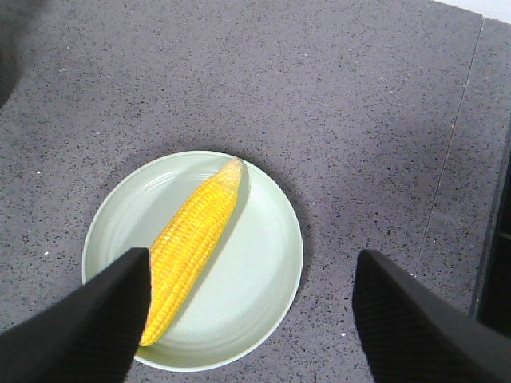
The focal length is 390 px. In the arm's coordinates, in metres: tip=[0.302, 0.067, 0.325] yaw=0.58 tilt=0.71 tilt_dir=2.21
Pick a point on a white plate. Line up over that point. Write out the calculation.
White plate: at (242, 295)
Going straight down, the gripper lands at: (261, 306)
Gap right in the image: about -0.017 m
Gap up in the image: about 0.009 m
Image right, in the arm's axes = (cos(yaw), sin(yaw)) = (cos(0.58), sin(0.58)) = (0.836, 0.548)
Image up, in the arm's axes = (-sin(yaw), cos(yaw)) = (-0.548, 0.836)
Move = gap right * image right + gap up * image up = -0.017 * (0.836, 0.548) + 0.009 * (-0.548, 0.836) = (-0.019, -0.002) m
Target = tip + move = (0.302, 0.067) + (-0.019, -0.002) = (0.283, 0.065) m
Distance to move = sqrt((-0.019)^2 + (-0.002)^2) = 0.019 m
Lined up before the move (within 0.02 m)? 0.019 < 0.02, so yes
